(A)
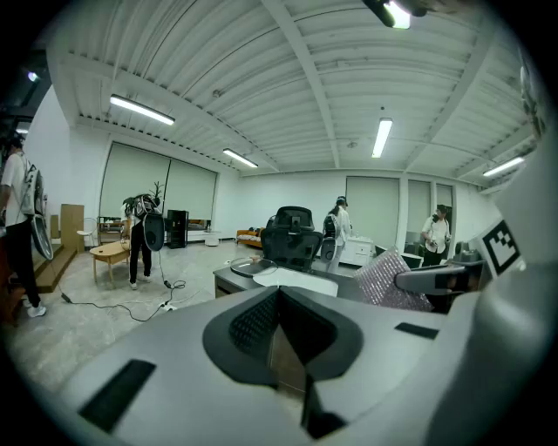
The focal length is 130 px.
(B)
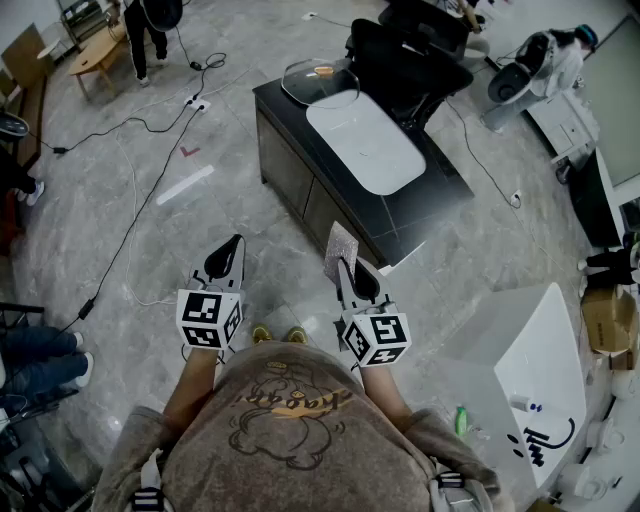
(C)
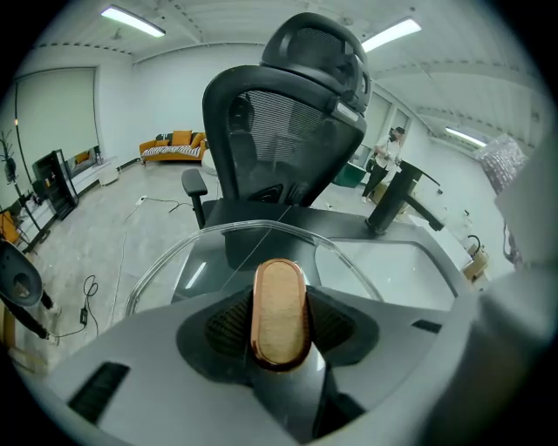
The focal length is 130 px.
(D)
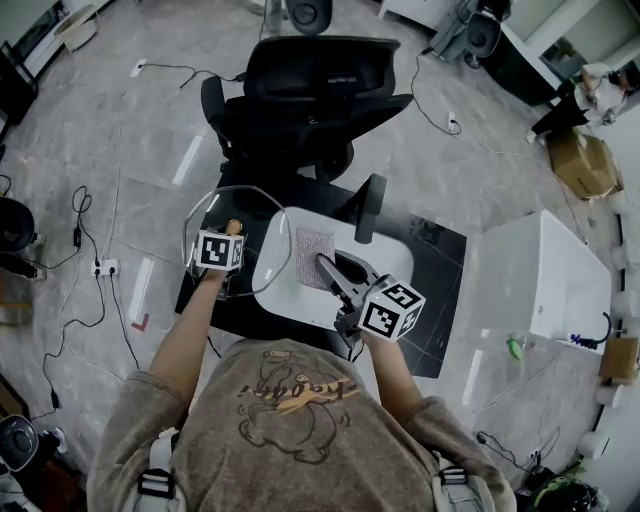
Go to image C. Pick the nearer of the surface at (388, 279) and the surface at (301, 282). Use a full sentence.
When the surface at (388, 279) and the surface at (301, 282) are compared by distance to the camera, the closer is the surface at (301, 282).
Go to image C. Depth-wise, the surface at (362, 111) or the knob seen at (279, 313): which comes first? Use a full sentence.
Of the surface at (362, 111) and the knob seen at (279, 313), the one in front from the camera's view is the knob seen at (279, 313).
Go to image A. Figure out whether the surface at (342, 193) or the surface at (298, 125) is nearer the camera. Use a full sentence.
Of the surface at (298, 125) and the surface at (342, 193), nearest the camera position is the surface at (298, 125).
